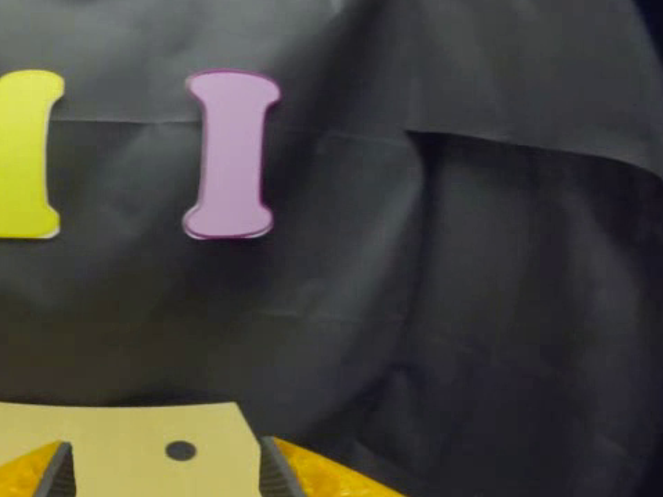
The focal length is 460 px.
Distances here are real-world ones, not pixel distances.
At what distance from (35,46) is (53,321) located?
2.018 feet

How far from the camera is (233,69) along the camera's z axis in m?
0.77

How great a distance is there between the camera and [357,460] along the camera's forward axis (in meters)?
1.16

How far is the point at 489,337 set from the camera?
0.94m

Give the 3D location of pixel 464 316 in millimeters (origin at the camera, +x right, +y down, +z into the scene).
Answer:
(328, 174, 998)

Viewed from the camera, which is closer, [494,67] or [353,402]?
[494,67]

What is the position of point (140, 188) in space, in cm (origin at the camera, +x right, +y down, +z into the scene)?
(-33.7, -12.4, 71.8)

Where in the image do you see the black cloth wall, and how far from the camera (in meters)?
(386, 231), 1.022 meters

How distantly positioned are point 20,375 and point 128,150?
1.837 ft

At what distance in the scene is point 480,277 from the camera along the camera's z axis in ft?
3.19

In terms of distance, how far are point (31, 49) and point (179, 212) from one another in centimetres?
46.9

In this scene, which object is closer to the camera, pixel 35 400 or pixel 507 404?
pixel 35 400

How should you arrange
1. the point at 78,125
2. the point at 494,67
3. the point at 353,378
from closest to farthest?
1. the point at 78,125
2. the point at 494,67
3. the point at 353,378

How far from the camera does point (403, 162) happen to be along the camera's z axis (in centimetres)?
103.6

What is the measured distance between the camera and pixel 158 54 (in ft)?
2.32

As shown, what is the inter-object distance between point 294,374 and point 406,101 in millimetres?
781

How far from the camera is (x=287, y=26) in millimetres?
811

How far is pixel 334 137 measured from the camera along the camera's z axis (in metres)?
0.92
